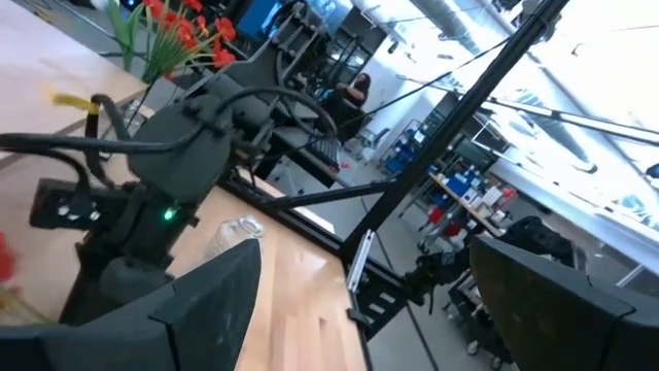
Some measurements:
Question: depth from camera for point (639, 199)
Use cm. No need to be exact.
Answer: 411 cm, roughly.

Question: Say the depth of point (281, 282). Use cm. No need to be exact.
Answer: I'd say 58 cm.

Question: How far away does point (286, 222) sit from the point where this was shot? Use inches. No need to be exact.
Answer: It's about 31 in away.

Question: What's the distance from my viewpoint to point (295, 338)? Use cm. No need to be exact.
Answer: Looks like 49 cm.

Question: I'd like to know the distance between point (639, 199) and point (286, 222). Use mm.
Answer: Around 5164 mm.

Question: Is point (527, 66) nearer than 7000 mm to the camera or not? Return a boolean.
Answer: True

